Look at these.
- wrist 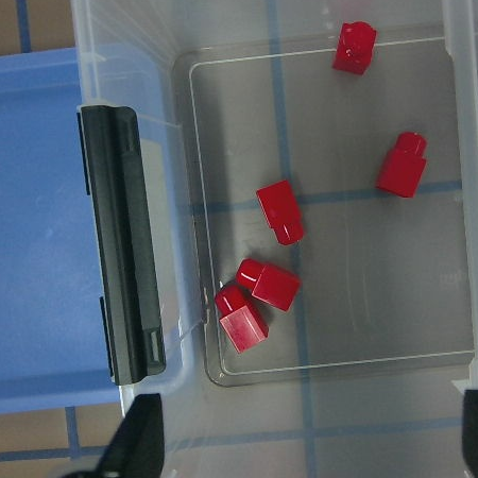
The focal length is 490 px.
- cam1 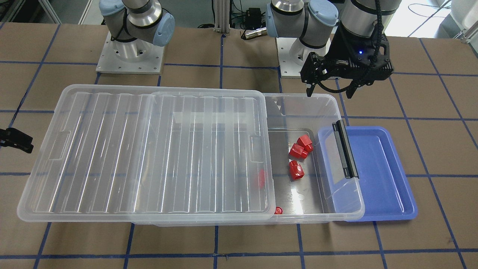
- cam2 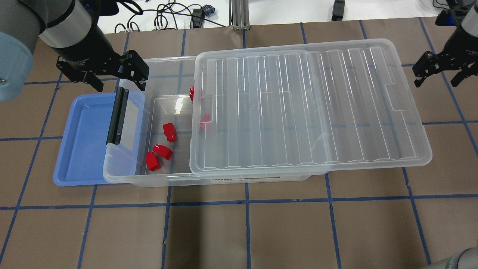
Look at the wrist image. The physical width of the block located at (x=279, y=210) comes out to 3.3 centimetres.
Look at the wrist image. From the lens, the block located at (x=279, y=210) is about 44.3 centimetres away.
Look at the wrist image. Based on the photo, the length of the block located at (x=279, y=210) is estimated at 5.8 centimetres.
